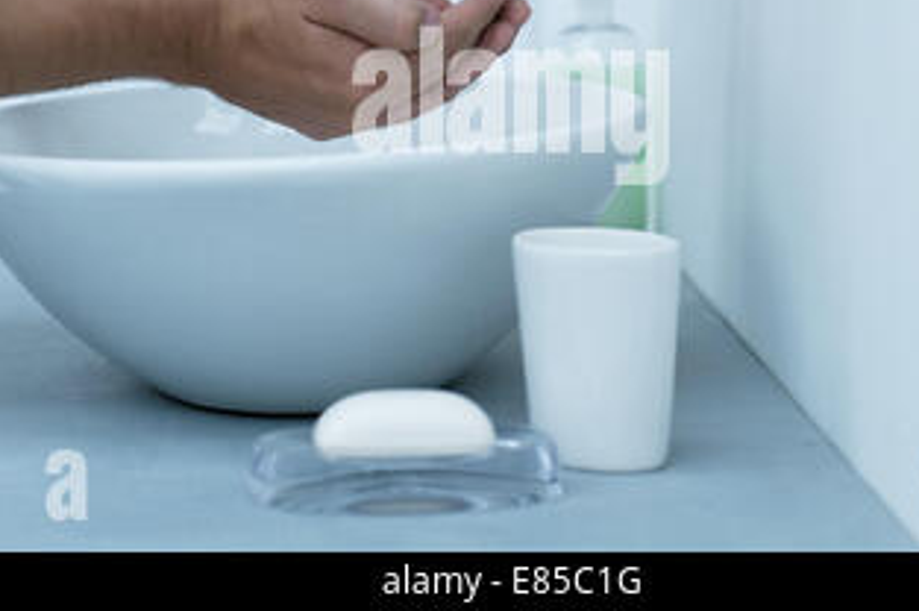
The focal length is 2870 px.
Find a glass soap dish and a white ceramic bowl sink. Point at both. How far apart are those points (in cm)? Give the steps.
Glass soap dish: at (403, 477), depth ≈ 128.7 cm
White ceramic bowl sink: at (256, 239), depth ≈ 133.2 cm
Difference across the image ≈ 12.6 cm
Depth difference = 133.2 - 128.7 = 4.5 cm
Straight-line distance = √(difference across the image² + depth difference²) = √(12.6² + 4.5²) = 13.4 cm
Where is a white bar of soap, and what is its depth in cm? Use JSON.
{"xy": [403, 427], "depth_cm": 125.7}
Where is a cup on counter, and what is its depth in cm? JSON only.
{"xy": [600, 342], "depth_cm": 131.7}
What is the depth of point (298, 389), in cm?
139.7
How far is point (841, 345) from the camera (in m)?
1.37
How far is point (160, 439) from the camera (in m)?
1.38
